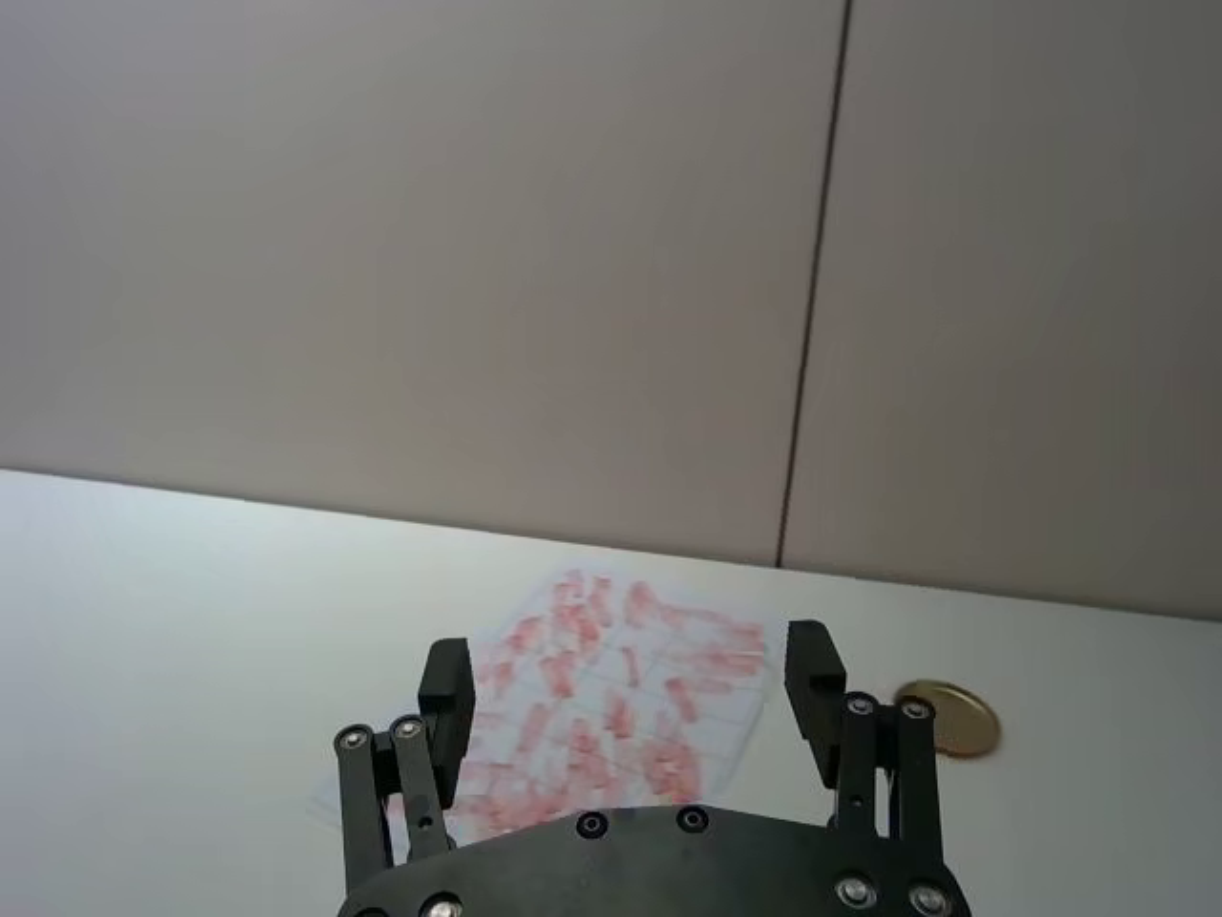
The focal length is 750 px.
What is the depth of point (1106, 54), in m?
0.446
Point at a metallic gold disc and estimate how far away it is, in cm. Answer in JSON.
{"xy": [965, 726], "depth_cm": 46.8}
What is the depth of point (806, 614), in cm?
57.8
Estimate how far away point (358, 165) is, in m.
0.581
